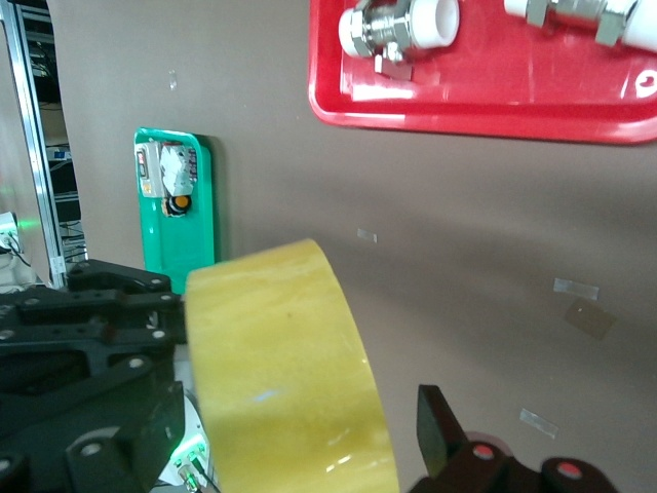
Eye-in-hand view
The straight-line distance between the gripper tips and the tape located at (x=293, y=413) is 28 mm.
